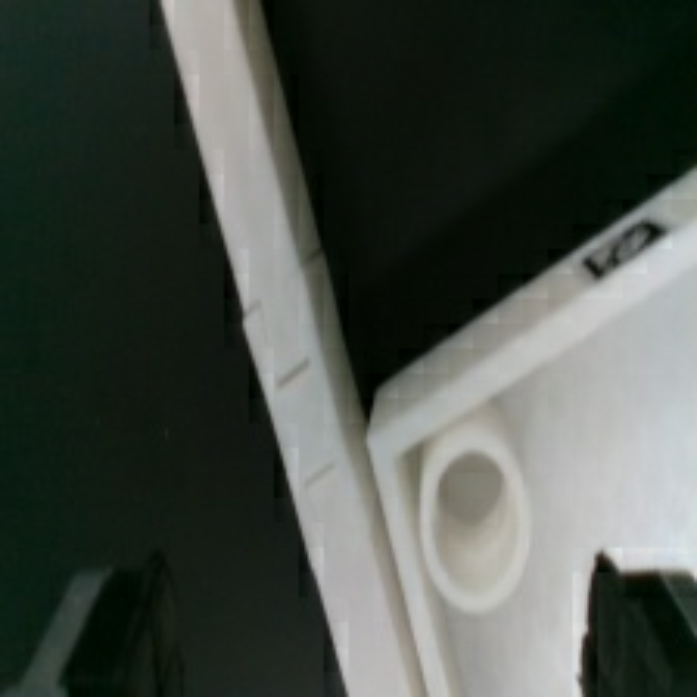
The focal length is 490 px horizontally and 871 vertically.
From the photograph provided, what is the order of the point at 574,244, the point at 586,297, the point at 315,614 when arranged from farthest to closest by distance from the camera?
1. the point at 315,614
2. the point at 574,244
3. the point at 586,297

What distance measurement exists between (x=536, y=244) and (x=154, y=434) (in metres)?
0.150

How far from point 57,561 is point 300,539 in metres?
0.109

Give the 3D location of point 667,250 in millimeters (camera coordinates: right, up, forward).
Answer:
(85, 14, 134)

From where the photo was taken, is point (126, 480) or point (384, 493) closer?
point (384, 493)

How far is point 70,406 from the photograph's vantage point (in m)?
0.202

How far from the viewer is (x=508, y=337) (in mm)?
148

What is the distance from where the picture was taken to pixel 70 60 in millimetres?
183

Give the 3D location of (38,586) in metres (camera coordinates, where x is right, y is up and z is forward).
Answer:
(-0.138, -0.060, 0.217)

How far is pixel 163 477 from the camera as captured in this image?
200mm

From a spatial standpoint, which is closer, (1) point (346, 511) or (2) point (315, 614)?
(1) point (346, 511)

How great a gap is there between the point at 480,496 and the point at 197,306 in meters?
0.112

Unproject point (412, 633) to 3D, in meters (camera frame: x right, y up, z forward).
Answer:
(0.020, -0.054, 0.164)

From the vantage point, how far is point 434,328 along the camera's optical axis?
17.5 cm

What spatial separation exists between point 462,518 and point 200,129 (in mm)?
114

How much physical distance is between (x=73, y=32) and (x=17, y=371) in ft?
0.272

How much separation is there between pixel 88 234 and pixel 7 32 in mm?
52

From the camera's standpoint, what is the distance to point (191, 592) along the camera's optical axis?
20.5 centimetres

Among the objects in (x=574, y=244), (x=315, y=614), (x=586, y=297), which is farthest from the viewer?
(x=315, y=614)

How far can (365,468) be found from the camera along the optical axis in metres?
0.162

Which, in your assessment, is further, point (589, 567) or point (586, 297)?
point (589, 567)

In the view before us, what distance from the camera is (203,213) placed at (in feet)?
0.598

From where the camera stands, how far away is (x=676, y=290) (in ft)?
0.521
